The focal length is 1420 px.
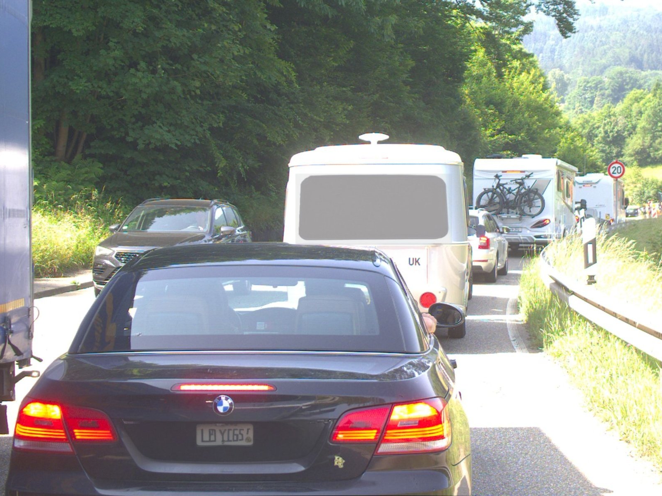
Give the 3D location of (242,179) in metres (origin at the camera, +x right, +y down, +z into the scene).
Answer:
(-2.44, -1.87, 39.03)

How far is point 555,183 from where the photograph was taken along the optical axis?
38.7 metres

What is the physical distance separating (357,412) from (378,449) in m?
0.15

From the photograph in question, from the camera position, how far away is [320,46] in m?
44.2

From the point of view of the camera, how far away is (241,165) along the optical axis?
3723 cm

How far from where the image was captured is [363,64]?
49894mm

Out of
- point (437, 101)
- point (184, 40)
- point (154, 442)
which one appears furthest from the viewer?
point (437, 101)

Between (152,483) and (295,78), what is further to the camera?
(295,78)

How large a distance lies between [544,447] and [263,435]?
15.3 feet

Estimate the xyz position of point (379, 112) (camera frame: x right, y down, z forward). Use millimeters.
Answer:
(1633, -4526, 47693)

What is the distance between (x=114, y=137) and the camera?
122 feet

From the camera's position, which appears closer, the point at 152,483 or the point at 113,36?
the point at 152,483

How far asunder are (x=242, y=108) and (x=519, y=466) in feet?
103

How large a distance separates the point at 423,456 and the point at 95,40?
30.3 metres

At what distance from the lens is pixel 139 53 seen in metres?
34.4

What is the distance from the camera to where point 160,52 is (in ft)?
115

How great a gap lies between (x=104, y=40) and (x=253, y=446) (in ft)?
99.6

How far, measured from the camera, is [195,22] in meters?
35.0

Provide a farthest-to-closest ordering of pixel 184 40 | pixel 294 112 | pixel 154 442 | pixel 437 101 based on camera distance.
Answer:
pixel 437 101
pixel 294 112
pixel 184 40
pixel 154 442

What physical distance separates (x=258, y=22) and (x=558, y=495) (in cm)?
3078

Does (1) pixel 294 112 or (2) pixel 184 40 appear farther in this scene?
(1) pixel 294 112

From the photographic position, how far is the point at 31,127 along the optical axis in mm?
8710

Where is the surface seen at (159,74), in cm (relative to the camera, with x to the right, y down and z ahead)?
(-402, -407, 3338)
